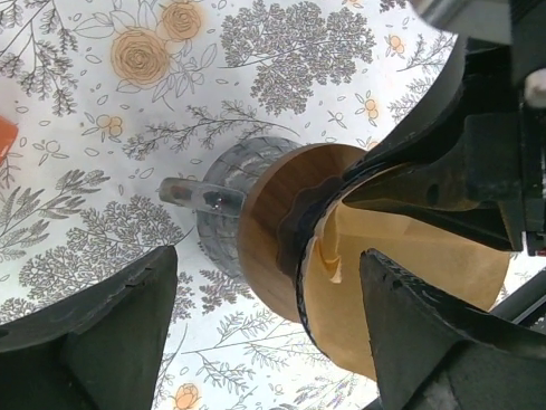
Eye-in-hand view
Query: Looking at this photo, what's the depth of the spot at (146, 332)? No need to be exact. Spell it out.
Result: Eleven centimetres
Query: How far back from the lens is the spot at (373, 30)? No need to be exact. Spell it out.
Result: Thirty-six centimetres
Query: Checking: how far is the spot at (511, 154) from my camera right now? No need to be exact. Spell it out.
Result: Ten centimetres
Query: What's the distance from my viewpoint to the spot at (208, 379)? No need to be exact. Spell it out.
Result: Thirty-three centimetres
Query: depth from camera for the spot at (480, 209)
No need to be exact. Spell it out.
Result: Seventeen centimetres
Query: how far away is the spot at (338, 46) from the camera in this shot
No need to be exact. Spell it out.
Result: Thirty-five centimetres
